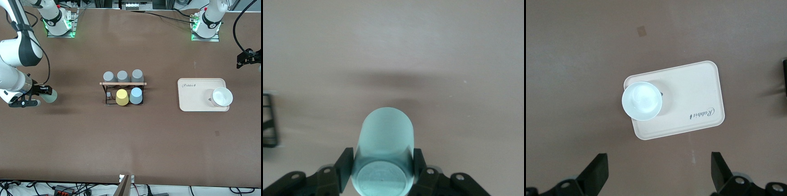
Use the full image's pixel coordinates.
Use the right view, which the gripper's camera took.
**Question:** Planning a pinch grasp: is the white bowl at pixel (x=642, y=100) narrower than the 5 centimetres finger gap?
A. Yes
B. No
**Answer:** B

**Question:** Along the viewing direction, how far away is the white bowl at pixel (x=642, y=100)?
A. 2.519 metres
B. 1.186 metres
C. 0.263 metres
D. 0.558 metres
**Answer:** D

